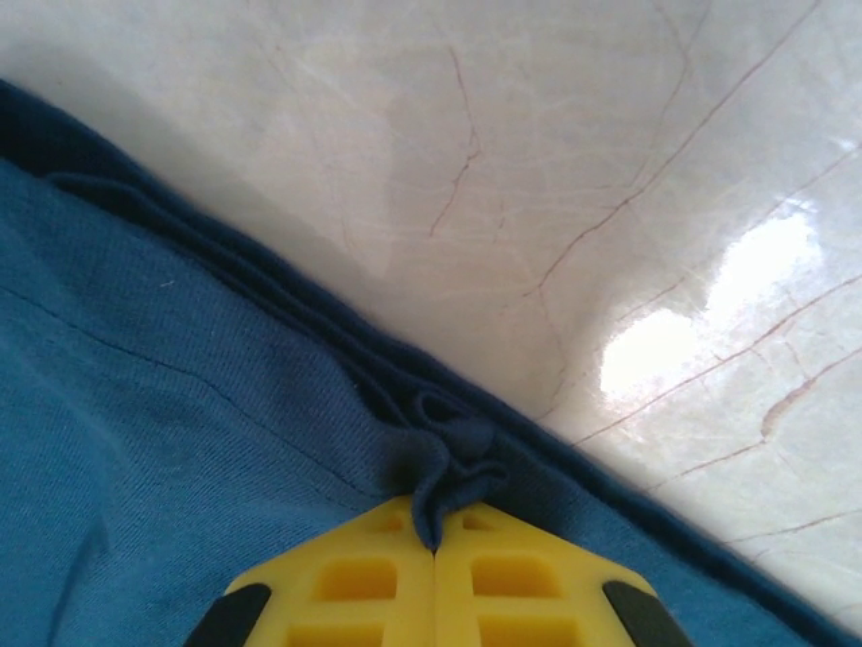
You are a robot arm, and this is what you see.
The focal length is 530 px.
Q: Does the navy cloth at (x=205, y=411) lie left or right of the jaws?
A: For the navy cloth at (x=205, y=411), it's left.
